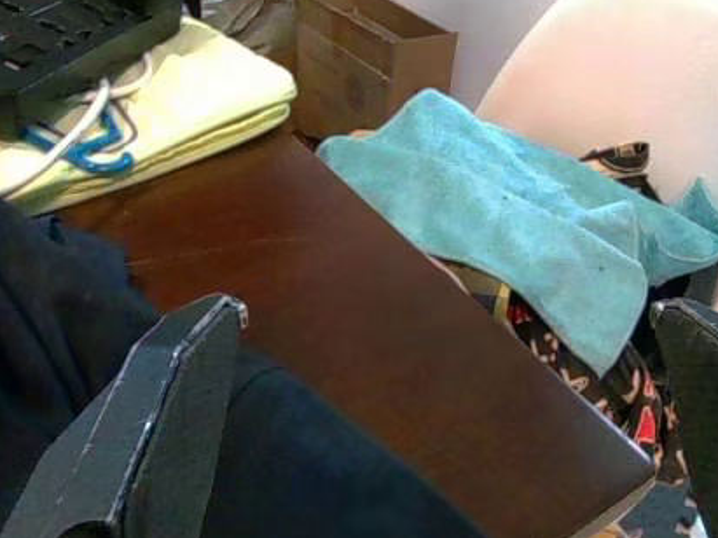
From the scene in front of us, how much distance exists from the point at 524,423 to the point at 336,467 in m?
0.097

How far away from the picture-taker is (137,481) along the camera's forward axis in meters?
0.073

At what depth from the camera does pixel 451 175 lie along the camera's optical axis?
0.514 metres

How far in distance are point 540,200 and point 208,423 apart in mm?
498

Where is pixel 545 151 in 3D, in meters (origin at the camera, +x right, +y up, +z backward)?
(0.163, 0.103, -0.619)

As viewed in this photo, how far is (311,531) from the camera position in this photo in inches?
8.89

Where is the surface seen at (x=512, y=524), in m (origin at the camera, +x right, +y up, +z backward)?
(0.056, -0.093, -0.263)

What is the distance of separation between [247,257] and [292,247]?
0.025 m

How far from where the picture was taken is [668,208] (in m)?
0.574

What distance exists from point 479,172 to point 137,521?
51.7 cm

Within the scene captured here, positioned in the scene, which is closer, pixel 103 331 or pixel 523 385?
pixel 103 331

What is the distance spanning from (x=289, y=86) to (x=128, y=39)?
0.106 m

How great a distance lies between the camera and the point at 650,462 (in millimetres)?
291

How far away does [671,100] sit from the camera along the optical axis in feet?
1.961

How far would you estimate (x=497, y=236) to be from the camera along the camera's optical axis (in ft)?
1.609

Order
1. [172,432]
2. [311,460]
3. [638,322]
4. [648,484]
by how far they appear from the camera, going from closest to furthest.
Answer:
[172,432], [311,460], [648,484], [638,322]

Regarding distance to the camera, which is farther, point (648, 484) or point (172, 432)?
point (648, 484)

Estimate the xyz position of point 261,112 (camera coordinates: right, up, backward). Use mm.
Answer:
(-64, 102, -470)

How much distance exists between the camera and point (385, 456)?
0.251 meters

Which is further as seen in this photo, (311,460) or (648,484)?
(648,484)

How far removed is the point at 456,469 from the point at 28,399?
15.2 centimetres

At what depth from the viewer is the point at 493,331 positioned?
341mm

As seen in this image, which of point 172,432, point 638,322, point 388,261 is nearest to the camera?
point 172,432
